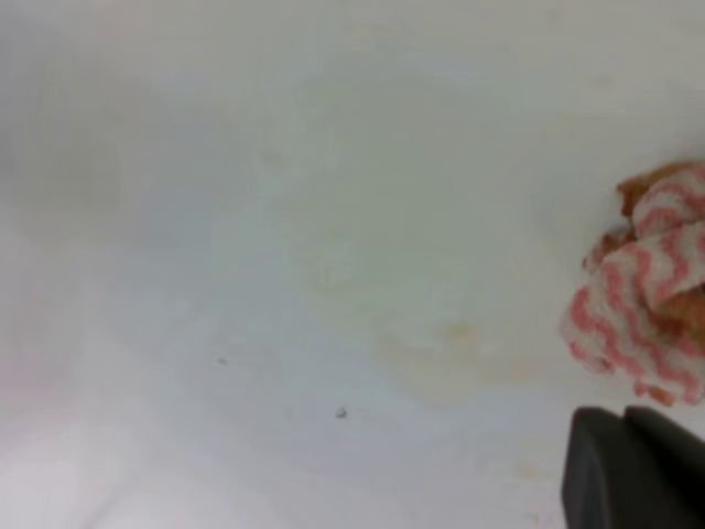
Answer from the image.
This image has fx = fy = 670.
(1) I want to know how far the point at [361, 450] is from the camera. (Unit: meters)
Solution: 0.388 m
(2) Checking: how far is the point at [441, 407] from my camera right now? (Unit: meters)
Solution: 0.378 m
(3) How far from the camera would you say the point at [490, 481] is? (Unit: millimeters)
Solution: 372 mm
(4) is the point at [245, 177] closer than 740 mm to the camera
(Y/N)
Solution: Y
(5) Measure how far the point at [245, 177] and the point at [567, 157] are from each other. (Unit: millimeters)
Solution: 186 mm
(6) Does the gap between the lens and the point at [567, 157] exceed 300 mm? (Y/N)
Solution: Y
